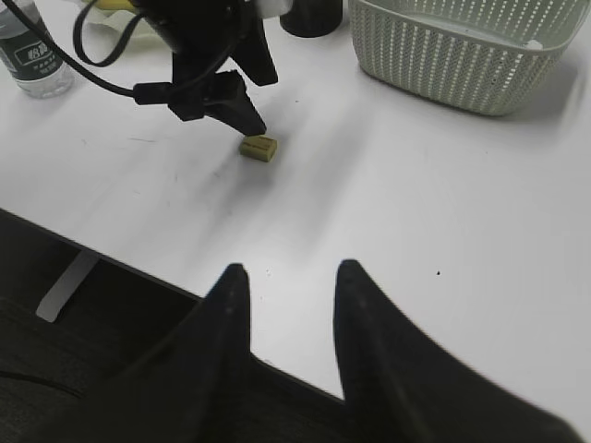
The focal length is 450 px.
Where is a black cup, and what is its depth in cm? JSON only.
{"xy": [309, 17], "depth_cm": 50.5}
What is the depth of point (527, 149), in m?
0.41
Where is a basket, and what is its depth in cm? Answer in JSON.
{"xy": [444, 45], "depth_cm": 38.8}
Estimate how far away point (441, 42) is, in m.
0.39
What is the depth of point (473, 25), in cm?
50.5
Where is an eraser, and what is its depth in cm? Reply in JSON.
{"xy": [260, 149], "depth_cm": 41.9}
